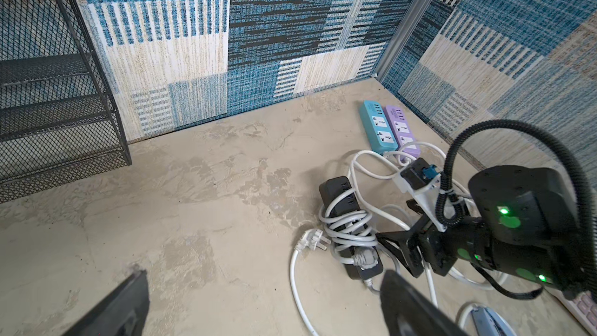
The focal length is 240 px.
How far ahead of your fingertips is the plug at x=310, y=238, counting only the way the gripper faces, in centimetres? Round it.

The axial distance from the jaws to the plug at x=310, y=238 is 24 centimetres.

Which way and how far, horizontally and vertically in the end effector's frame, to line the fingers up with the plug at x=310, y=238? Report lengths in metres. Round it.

The alignment correction needed for the plug at x=310, y=238 in the gripper's own frame is 0.08 metres right and 0.23 metres down.

